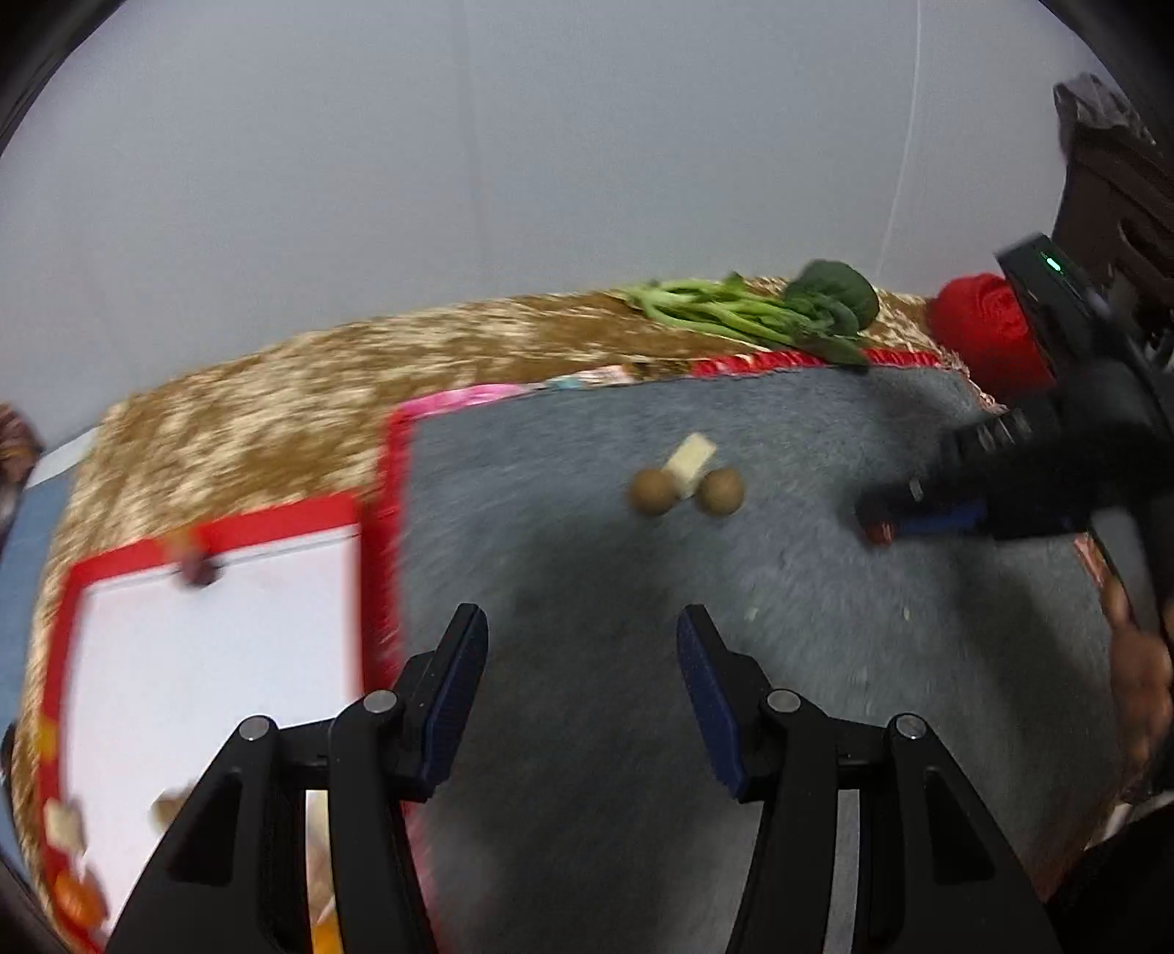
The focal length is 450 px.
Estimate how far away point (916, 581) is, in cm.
18.4
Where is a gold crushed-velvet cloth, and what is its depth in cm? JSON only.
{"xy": [287, 422], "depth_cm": 25.1}
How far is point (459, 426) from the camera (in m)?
0.237
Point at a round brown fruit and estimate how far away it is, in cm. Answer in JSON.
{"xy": [719, 492], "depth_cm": 20.3}
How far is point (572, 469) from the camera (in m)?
0.222
